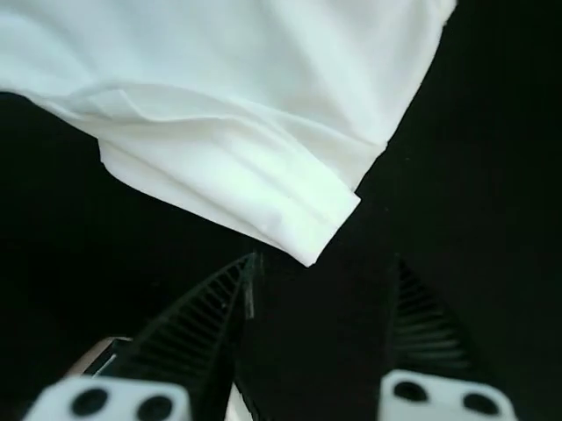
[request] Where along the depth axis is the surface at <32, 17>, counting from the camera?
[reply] approx. 14.9 cm
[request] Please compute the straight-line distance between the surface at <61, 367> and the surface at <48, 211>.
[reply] approx. 9.2 cm
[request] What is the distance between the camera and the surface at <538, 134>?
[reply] approx. 17.3 cm
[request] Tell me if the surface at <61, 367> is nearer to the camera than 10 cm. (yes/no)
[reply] no
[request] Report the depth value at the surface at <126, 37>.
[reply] approx. 15.2 cm
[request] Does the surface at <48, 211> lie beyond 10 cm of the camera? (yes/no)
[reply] yes
